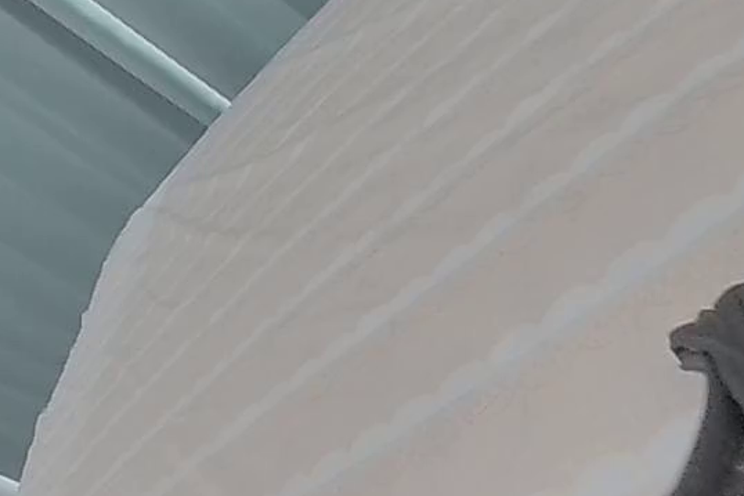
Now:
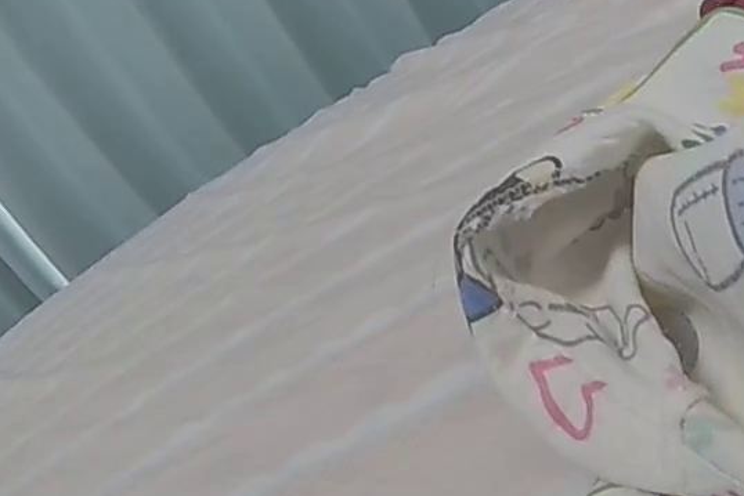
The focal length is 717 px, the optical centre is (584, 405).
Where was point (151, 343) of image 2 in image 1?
[415, 77]
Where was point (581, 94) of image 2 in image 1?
out of view
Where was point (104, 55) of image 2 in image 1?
out of view
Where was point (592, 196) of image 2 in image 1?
out of view
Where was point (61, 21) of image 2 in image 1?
out of view
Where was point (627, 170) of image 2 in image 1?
out of view
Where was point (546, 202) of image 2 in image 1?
out of view
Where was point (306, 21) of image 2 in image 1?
out of view
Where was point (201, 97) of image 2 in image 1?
out of view
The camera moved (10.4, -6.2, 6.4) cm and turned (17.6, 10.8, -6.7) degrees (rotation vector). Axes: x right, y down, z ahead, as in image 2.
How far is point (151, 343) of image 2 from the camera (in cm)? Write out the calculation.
In image 1: (415, 77)
Lens distortion: too large to triangulate
Depth: about 46.4 cm
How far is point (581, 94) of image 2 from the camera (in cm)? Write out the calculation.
In image 1: out of view, so can't triangulate
Depth: about 41.9 cm
